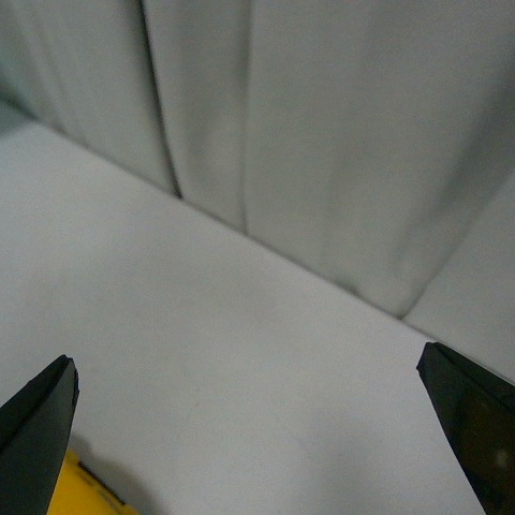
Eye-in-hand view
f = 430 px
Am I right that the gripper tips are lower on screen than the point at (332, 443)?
no
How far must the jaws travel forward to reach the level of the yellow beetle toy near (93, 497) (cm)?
7.2 centimeters
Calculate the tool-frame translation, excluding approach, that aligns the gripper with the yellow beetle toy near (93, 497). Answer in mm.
left 69 millimeters and down 177 millimeters
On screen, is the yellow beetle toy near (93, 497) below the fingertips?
yes
